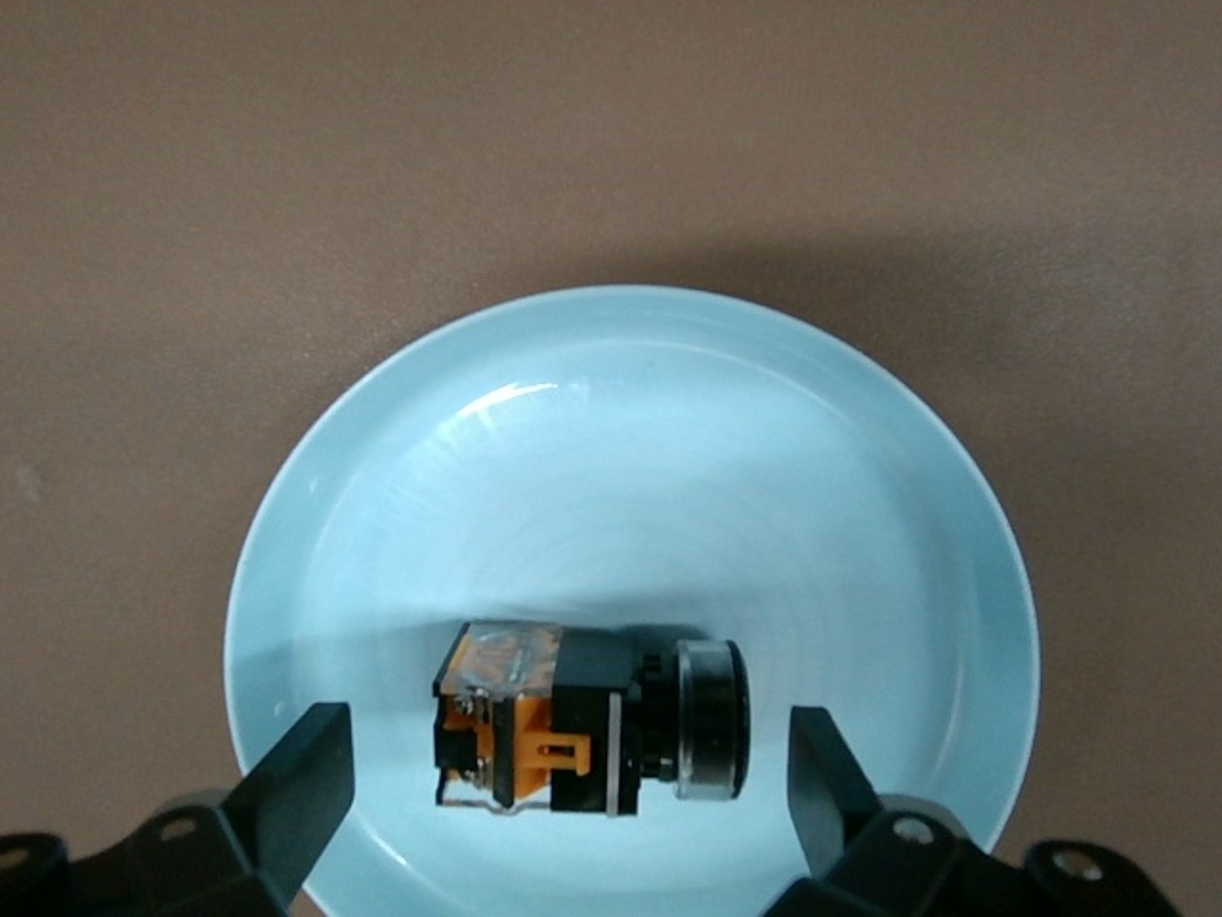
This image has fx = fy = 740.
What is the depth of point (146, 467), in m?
0.181
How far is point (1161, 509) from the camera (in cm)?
17.6
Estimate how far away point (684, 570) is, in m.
0.175
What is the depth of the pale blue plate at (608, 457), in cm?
16.5
